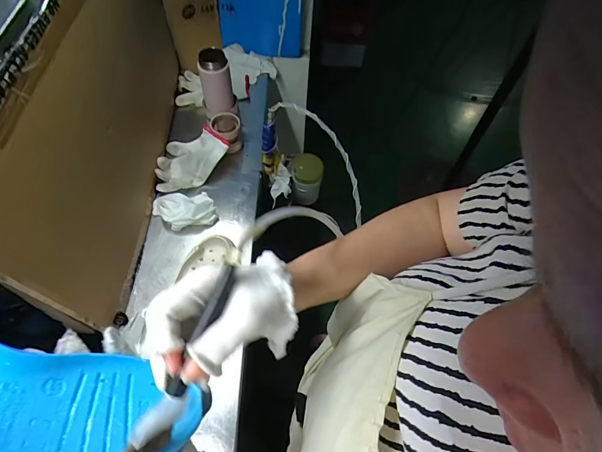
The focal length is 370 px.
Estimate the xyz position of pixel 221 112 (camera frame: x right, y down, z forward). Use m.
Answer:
(-0.182, -0.261, 0.859)

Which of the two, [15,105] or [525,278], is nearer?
[525,278]

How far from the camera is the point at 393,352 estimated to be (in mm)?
251

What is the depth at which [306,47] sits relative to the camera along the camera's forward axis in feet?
3.608

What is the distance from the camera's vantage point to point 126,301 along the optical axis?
0.669m

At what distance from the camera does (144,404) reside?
29.9 centimetres

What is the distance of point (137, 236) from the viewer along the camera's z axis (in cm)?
72.6

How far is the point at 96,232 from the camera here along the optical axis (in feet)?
2.036

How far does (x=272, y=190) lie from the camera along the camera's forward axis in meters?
0.896

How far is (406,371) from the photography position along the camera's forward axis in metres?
0.230

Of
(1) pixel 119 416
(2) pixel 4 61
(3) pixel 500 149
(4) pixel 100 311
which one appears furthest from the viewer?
(3) pixel 500 149

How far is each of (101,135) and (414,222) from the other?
1.656 ft

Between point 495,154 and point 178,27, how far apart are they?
3.716 ft

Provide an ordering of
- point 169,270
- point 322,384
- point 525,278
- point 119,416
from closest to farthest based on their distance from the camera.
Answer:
point 525,278
point 119,416
point 322,384
point 169,270

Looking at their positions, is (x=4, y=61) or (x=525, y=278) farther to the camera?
(x=4, y=61)

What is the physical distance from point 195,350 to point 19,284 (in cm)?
29.9

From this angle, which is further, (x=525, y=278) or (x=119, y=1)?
(x=119, y=1)

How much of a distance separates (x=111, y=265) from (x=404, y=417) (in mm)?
579

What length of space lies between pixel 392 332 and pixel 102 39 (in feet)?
1.991

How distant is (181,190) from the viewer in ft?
2.585

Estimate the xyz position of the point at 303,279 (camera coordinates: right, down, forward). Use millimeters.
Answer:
(2, 44, 311)

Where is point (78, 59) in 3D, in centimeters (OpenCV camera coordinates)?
(-30.5, -22.8, 51.3)

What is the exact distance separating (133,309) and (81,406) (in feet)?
1.451
